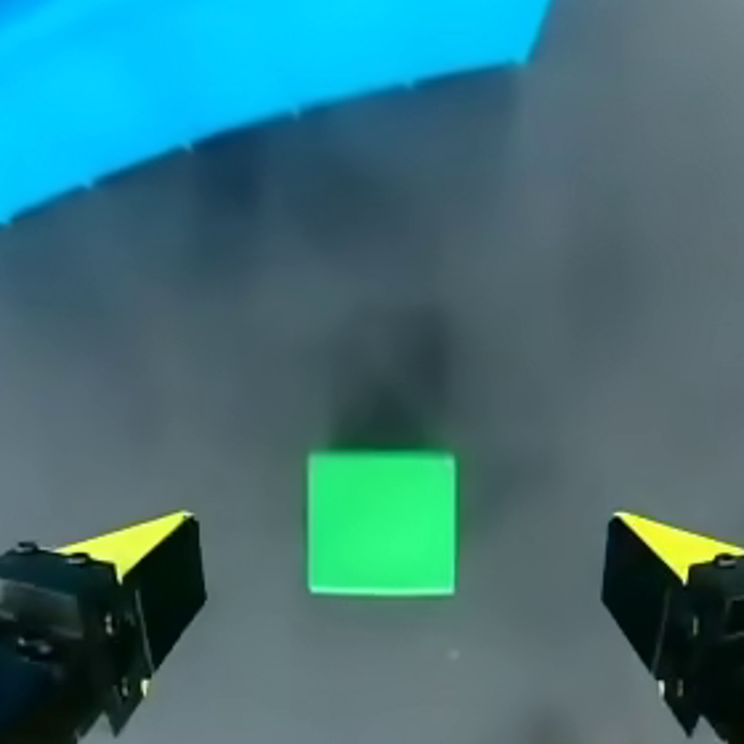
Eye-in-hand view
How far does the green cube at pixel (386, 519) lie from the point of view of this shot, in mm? 107 mm
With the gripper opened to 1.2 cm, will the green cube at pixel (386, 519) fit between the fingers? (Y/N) N
